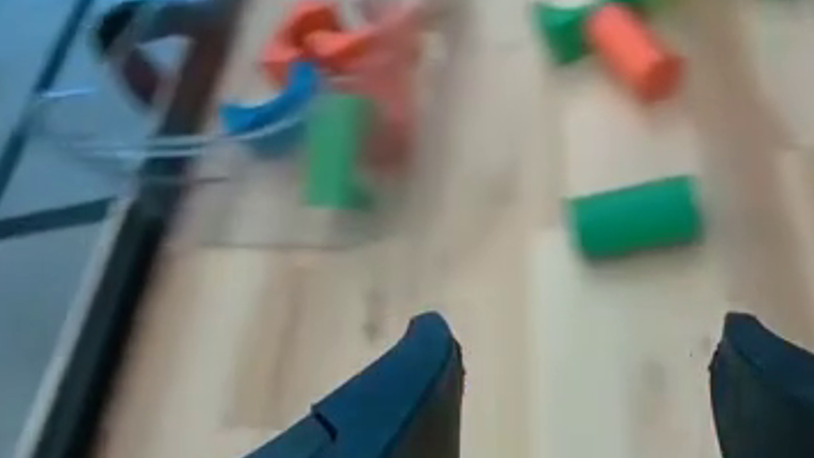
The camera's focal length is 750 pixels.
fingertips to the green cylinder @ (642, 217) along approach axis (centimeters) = 23.1
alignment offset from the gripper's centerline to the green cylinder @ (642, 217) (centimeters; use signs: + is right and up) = (4.8, -5.9)
